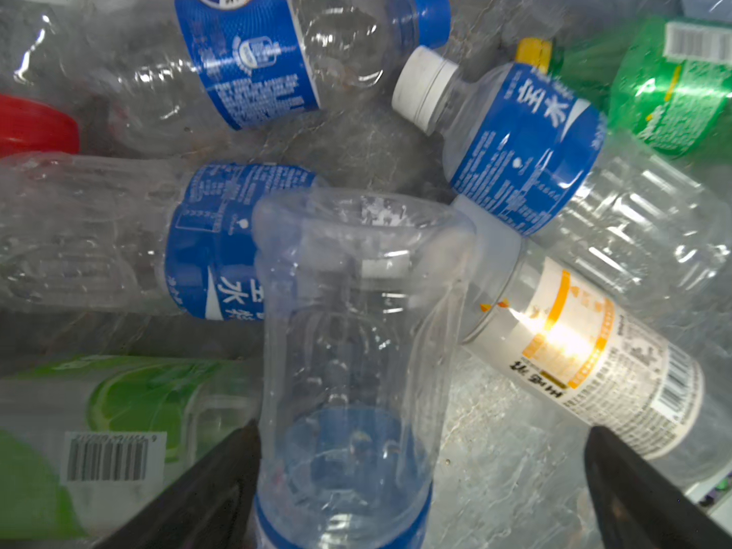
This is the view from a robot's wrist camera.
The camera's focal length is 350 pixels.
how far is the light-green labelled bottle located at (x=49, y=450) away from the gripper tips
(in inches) 5 inches
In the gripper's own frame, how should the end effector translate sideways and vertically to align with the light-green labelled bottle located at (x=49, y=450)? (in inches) left: 5 inches; down: 1 inch
